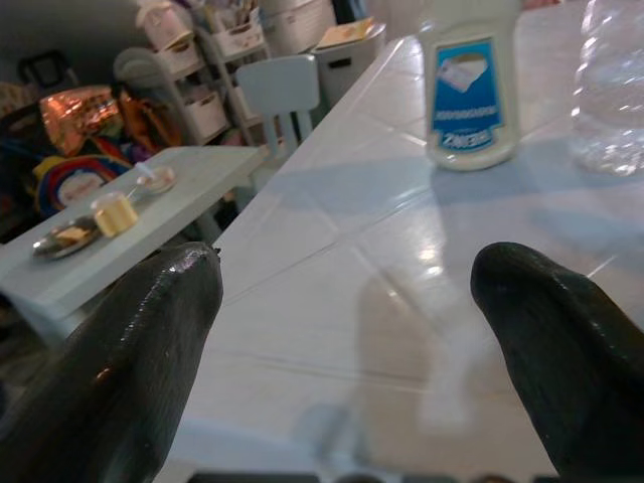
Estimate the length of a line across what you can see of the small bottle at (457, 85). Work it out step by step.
True size ≈ 5.2 cm
Endpoints: (426, 85), (515, 85)
Size in pixels = 515 - 426 = 89 px
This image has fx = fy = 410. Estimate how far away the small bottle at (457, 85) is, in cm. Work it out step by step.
Depth = focal length × true size / size in pixels = 410 × 5.2 / 89 = 24.0 cm
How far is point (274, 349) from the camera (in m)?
0.19
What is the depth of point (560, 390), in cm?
7.1
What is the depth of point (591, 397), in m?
0.06
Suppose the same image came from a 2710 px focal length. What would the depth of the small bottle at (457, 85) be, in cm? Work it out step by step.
Depth = focal length × true size / size in pixels = 2710 × 5.2 / 89 = 158.3 cm
